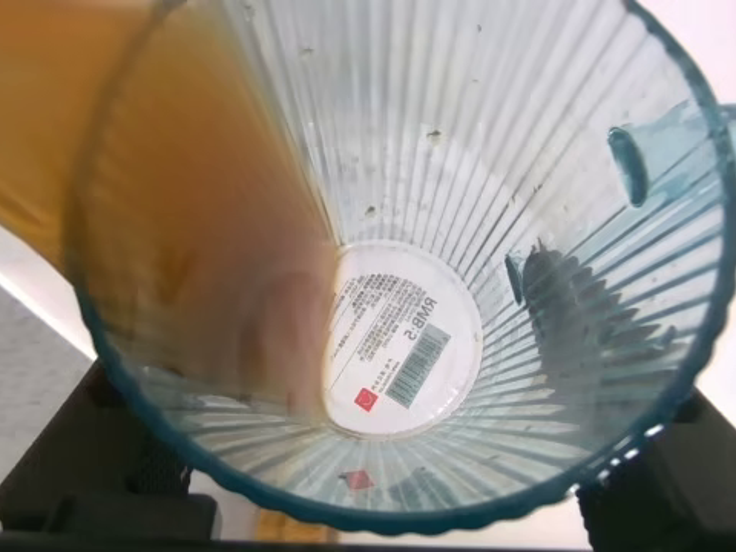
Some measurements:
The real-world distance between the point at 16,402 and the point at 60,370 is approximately 0.049 m.
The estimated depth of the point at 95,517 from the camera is 0.060 m.
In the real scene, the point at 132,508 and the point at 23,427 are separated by 0.368 m, point to point.
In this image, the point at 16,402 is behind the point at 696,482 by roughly 0.262 m.
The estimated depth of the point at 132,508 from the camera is 0.062 m.
